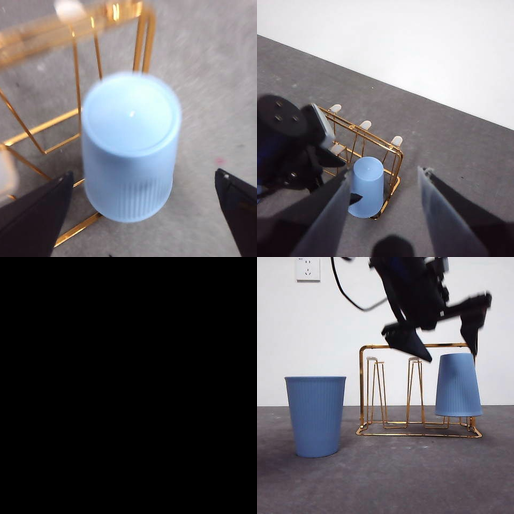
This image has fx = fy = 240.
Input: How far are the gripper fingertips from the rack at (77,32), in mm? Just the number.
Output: 101
